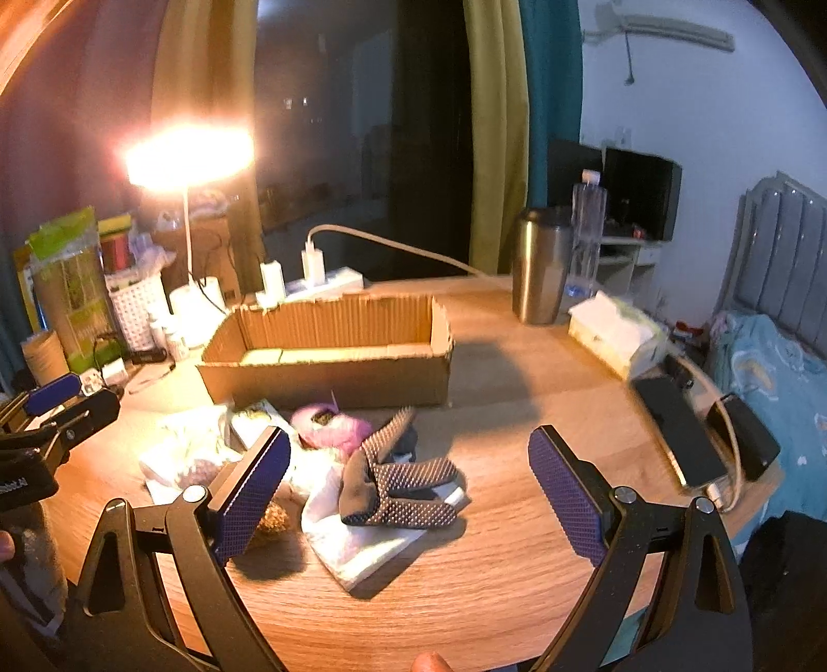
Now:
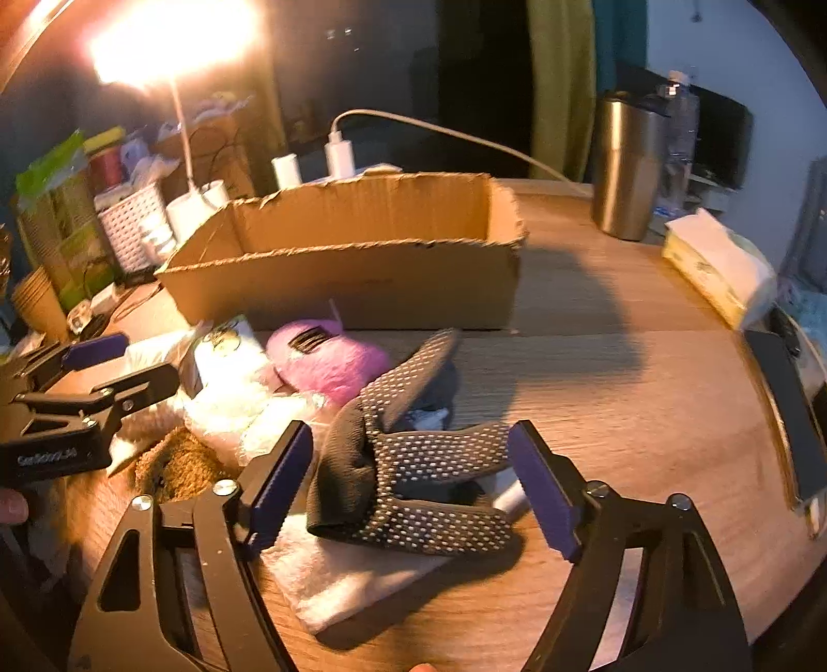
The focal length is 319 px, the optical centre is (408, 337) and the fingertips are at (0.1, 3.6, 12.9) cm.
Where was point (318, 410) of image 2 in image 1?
[337, 457]
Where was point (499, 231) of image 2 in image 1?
[438, 338]
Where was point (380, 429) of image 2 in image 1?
[376, 462]
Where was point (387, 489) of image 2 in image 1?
[384, 493]
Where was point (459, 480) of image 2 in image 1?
[422, 488]
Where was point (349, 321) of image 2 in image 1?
[341, 404]
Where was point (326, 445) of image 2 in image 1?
[346, 473]
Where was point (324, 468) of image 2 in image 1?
[347, 484]
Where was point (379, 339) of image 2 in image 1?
[364, 414]
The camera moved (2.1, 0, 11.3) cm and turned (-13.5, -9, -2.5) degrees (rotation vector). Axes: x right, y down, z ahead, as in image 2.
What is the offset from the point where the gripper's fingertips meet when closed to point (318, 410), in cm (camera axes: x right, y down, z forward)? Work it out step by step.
Same point in image 1: (337, 457)
Lens distortion: too large to triangulate
Depth by eye ≈ 14.2 cm
Right of the camera ≈ -4.2 cm
Down from the camera ≈ 3.4 cm
From the fingertips = (right, down, depth) − fingertips = (-4.2, 3.4, 14.2) − (0.1, 3.6, 12.9) = (-4.3, -0.2, 1.3) cm
Between the fingers? maybe
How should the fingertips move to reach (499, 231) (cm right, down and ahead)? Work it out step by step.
Same point in image 1: (438, 338)
Lens distortion: too large to triangulate
Depth by eye ≈ 22.3 cm
Right of the camera ≈ 6.8 cm
Down from the camera ≈ -7.9 cm
From the fingertips = (right, down, depth) − fingertips = (6.8, -7.9, 22.3) − (0.1, 3.6, 12.9) = (6.7, -11.5, 9.4) cm
Between the fingers? no
